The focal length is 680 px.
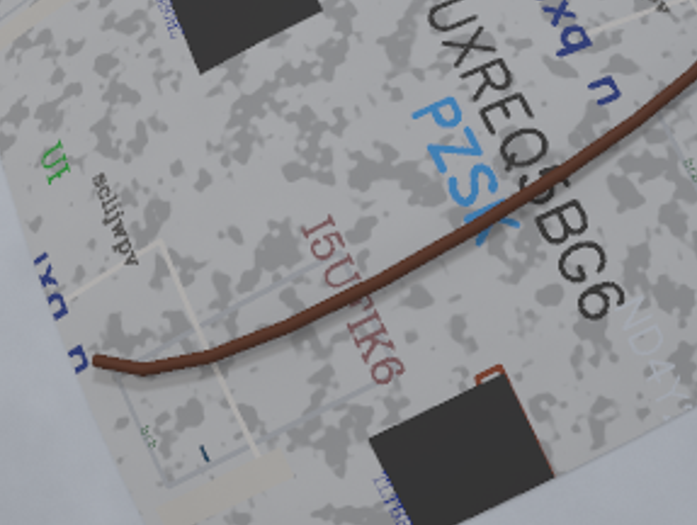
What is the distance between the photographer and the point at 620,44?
0.643ft

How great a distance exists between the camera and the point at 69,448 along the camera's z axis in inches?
8.29

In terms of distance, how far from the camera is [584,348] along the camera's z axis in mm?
187

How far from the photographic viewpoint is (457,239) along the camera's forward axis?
0.631 ft

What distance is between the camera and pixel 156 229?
213 mm

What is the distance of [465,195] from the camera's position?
198 mm

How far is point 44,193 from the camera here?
0.22m

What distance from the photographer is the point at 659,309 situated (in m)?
0.18
